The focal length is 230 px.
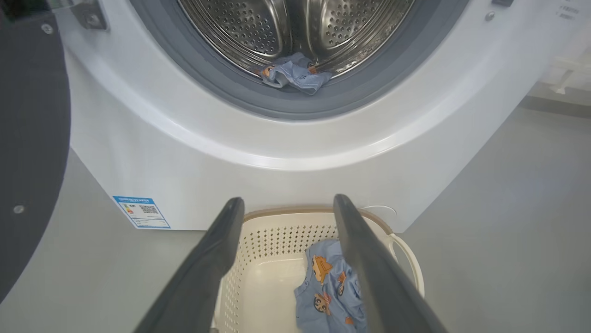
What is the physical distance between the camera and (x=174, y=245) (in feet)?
1.373

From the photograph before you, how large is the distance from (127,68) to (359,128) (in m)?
0.278

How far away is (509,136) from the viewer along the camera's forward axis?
85.8cm

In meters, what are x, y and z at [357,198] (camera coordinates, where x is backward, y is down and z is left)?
(-0.402, 0.067, -0.111)

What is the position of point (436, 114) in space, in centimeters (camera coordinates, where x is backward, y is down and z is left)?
(-27.9, -5.7, -17.6)

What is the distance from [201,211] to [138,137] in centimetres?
17.6

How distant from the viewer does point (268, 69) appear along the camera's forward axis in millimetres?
284

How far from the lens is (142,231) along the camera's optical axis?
16.77 inches

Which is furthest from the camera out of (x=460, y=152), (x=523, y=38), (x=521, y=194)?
(x=521, y=194)

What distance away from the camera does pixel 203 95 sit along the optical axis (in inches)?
10.37

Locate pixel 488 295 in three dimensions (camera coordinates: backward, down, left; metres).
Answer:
(-0.416, 0.261, -0.372)

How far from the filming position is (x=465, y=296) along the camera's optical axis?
41.2 cm

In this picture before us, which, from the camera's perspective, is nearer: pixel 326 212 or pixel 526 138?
pixel 326 212

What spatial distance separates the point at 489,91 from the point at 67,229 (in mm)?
697

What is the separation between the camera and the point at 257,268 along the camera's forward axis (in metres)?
0.414

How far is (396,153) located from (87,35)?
379 mm

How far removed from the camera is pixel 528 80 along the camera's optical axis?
0.802ft

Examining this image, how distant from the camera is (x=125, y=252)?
39.4cm

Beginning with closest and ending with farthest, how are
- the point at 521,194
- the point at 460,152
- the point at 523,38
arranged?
1. the point at 523,38
2. the point at 460,152
3. the point at 521,194

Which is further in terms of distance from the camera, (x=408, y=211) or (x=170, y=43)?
(x=408, y=211)

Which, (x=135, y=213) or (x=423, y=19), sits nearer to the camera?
(x=423, y=19)

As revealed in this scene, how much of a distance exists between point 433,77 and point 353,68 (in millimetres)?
91

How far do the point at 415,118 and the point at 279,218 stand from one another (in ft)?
0.853
